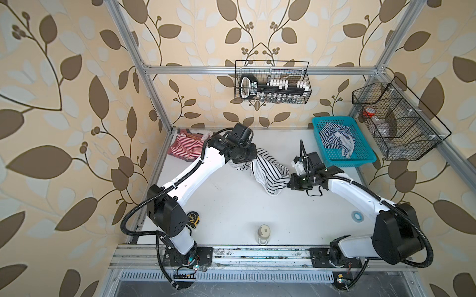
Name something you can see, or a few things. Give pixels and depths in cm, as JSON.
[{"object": "navy striped tank top", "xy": [333, 136], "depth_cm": 113.8}, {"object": "small white jar", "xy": [264, 231], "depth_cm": 72.2}, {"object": "black tool set in basket", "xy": [270, 89], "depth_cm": 85.1}, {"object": "teal plastic basket", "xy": [343, 142], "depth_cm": 109.4}, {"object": "aluminium front rail", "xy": [230, 264], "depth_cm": 74.1}]
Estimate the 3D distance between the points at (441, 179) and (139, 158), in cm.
128.6
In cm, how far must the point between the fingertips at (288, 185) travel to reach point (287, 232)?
20.7
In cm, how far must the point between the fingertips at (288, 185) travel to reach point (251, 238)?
29.3
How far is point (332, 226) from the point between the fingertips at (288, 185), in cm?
31.6
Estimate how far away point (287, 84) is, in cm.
83.5
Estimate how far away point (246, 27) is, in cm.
80.2
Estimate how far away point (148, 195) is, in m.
0.453
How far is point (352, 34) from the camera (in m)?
0.821
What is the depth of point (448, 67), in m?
0.619
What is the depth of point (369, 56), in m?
0.895
